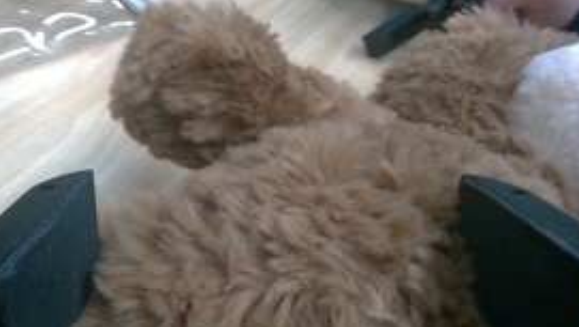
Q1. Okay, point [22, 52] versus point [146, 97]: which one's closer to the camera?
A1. point [146, 97]

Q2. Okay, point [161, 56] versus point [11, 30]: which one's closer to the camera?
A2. point [161, 56]

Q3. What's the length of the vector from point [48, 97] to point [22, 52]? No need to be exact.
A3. 37 millimeters

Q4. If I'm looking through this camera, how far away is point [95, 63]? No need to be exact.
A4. 252 millimeters

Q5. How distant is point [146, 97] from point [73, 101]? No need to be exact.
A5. 118 millimeters

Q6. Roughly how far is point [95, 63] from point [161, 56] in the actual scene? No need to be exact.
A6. 146 millimeters

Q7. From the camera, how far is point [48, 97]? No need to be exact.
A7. 225 millimeters

